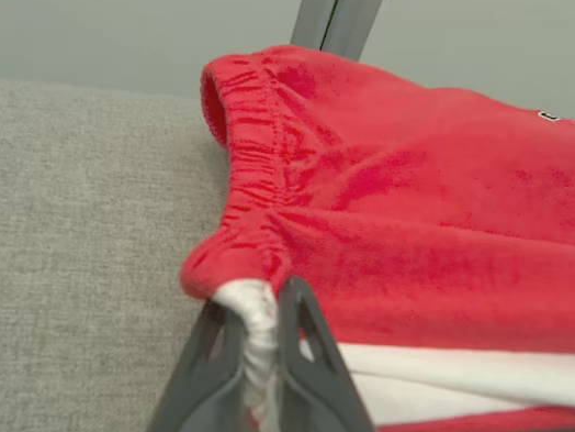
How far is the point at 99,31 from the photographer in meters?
0.484

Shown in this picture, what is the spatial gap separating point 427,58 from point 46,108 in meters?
0.441

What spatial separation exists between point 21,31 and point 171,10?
0.442ft

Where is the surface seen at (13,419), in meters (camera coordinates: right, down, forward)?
(-0.060, 0.045, 0.110)

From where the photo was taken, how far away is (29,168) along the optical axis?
17.3cm

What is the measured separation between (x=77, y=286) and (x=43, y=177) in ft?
0.162

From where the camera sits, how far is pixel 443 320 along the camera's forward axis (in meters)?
0.139

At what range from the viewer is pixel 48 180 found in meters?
0.171

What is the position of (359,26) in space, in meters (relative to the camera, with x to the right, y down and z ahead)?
(0.067, -0.177, 0.528)

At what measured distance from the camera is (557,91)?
614mm

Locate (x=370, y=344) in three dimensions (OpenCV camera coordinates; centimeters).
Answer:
(2.1, 3.2, 13.4)

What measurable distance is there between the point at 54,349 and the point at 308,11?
44.8 cm

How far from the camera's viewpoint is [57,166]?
0.584ft

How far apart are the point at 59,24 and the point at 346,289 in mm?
441

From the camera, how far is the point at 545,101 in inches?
24.42

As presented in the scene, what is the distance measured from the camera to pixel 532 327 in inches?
5.75

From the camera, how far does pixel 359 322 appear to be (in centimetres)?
13.4
